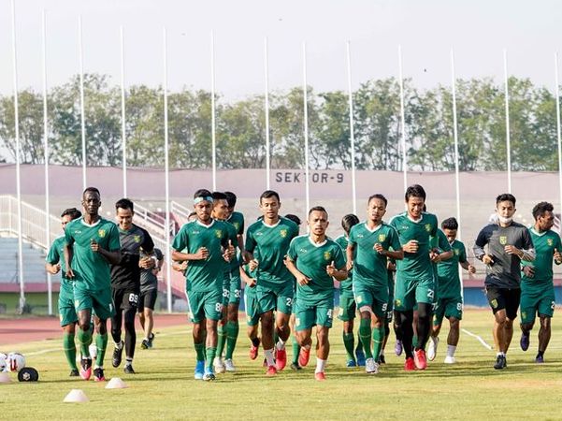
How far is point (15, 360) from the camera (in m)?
18.88
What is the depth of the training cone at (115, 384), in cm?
1648.4
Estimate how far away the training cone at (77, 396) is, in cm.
1465.6
